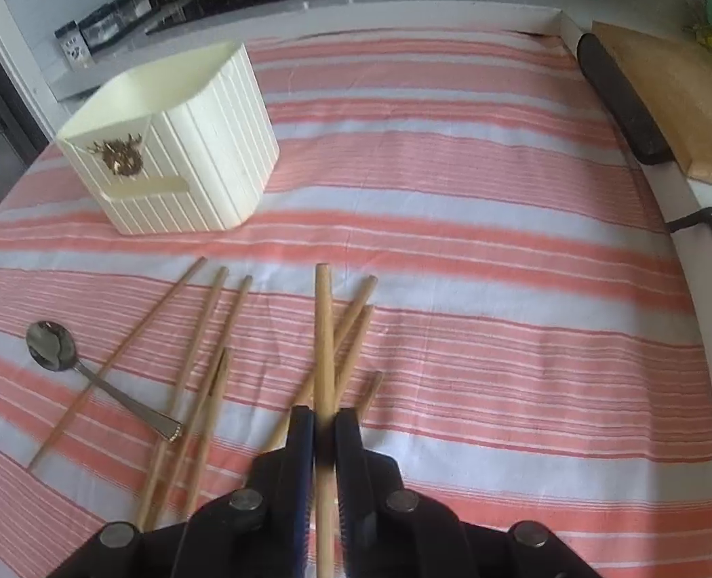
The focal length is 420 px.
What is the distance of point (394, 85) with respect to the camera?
45.0cm

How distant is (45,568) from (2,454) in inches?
4.60

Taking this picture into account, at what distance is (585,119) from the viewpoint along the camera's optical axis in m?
0.379

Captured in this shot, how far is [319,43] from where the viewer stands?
0.573 metres

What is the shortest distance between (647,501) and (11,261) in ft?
2.123

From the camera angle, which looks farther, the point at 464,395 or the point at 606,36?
the point at 606,36

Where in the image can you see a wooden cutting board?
(702, 110)

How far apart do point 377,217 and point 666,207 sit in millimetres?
245

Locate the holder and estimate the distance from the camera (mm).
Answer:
[186, 144], 268 mm

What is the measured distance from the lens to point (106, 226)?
380 millimetres

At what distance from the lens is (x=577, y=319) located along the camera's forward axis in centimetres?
24.9

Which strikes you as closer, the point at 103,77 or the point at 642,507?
the point at 642,507

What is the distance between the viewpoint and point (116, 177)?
29.9 centimetres

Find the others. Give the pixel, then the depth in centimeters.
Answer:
[207,381], 25.8 centimeters

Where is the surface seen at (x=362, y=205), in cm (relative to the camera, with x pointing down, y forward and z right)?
(-6.7, 33.0, 0.6)

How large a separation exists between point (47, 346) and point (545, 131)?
1.656ft

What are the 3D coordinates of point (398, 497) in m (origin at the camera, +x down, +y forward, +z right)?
(0.038, 0.070, 0.008)

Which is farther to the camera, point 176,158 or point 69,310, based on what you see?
point 69,310

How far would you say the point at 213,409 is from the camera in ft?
0.805

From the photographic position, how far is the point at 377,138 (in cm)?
38.2
